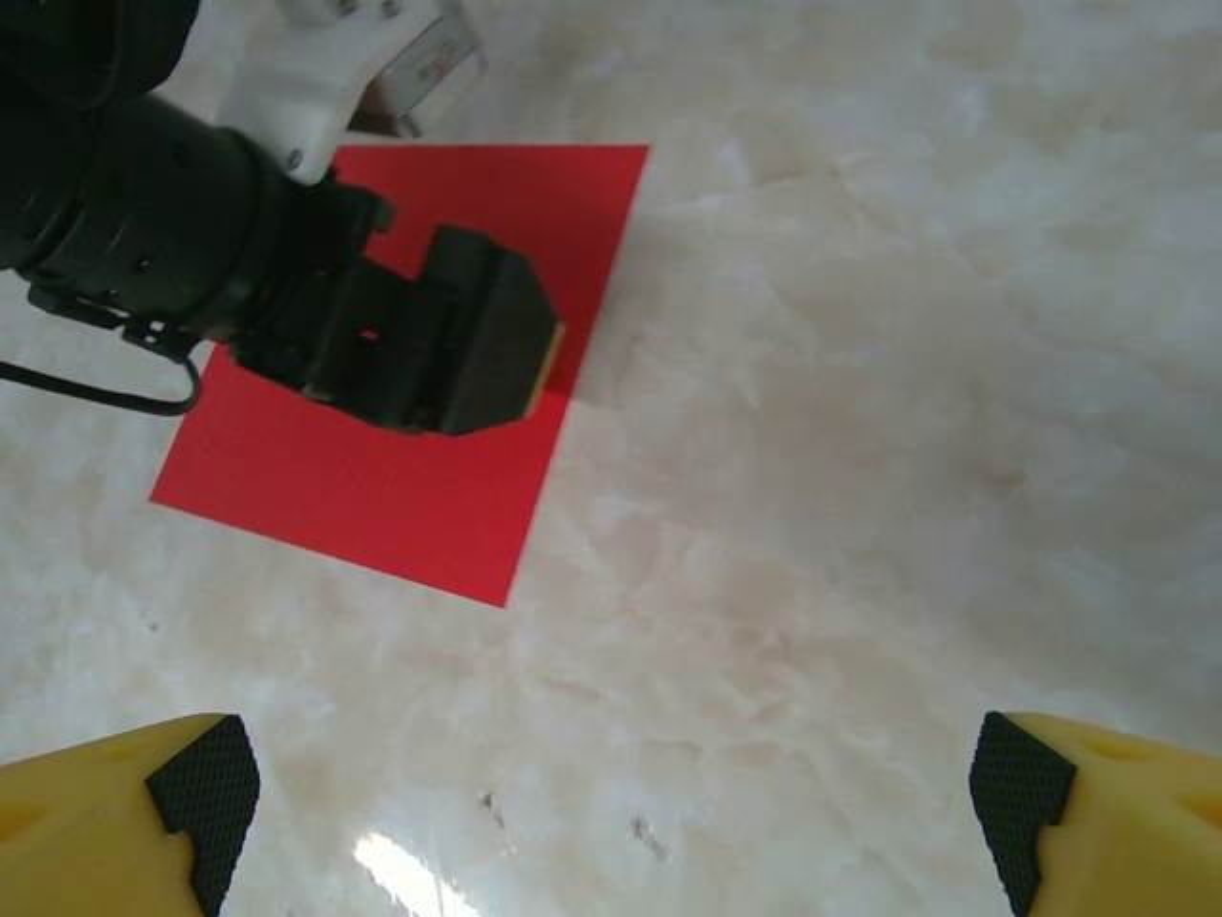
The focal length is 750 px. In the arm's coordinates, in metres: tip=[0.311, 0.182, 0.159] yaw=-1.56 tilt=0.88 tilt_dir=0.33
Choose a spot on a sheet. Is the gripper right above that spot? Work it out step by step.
Sheet: pixel (382, 486)
Spot straight below the gripper: (785, 753)
Error right in the picture ≈ -0.152 m
Error up in the picture ≈ 0.102 m
Picture right, in the arm's axes = (cos(yaw), sin(yaw)) = (cos(-1.56), sin(-1.56)) = (0.011, -1.000)
Picture up, in the arm's axes = (-sin(yaw), cos(yaw)) = (1.000, 0.011)
Move = error right × picture right + error up × picture up = -0.152 × (0.011, -1.000) + 0.102 × (1.000, 0.011) = (0.100, 0.153) m
Goal = tip + move = (0.311, 0.182) + (0.100, 0.153) = (0.411, 0.335) m
Distance to move = √(0.100² + 0.153²) = 0.183 m
Lined up (within 0.02 m)? 0.183 ≥ 0.02, so no
